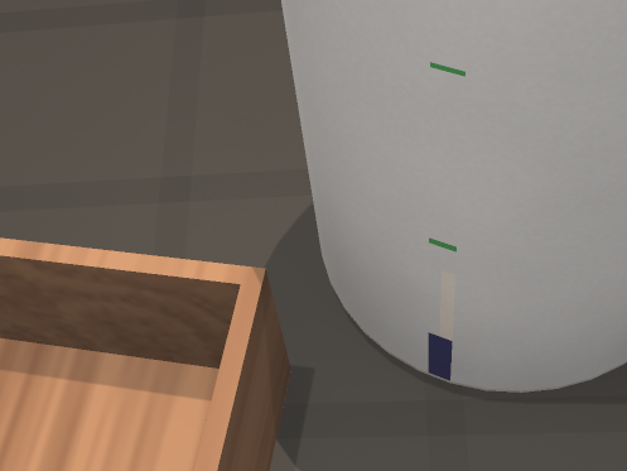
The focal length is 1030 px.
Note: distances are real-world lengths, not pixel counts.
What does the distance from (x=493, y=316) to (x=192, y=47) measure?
0.347ft

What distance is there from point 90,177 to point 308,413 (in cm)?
6.9

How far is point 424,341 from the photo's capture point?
0.165 m

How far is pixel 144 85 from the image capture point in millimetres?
221

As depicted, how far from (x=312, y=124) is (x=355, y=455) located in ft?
0.196

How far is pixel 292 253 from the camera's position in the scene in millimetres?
195

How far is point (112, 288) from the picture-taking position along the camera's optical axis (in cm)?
16.1

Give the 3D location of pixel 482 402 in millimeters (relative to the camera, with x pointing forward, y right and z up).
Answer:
(175, 28, -28)

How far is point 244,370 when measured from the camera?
5.74 inches

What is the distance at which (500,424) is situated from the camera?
173mm

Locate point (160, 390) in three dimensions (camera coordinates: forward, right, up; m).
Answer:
(0.178, -0.026, -0.027)

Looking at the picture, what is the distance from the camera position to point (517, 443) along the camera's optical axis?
0.171m

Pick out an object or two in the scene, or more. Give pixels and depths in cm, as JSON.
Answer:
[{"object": "can", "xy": [525, 142], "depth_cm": 11.6}]

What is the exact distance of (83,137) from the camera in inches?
8.45
